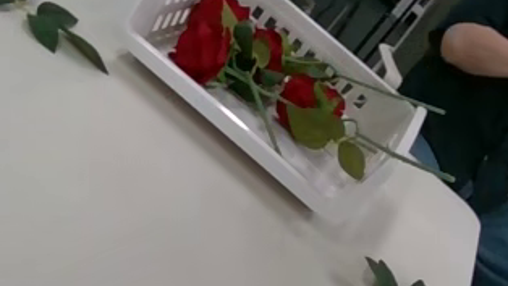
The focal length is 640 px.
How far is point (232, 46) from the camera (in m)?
0.81
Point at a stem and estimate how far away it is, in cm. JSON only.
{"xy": [364, 141], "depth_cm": 86.1}
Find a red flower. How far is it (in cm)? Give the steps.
Position in the image: (201, 52)
Endpoints: (181, 33), (226, 59)
Span in pixels = √((226 - 181)² + (59 - 33)²) = 52 px
True span ≈ 6.3 cm
Depth = focal length × true span / span in pixels = 640 × 6.3 / 52 = 77.5 cm
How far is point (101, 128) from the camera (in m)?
0.65
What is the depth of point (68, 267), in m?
0.50
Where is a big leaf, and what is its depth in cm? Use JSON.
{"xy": [384, 278], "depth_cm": 73.8}
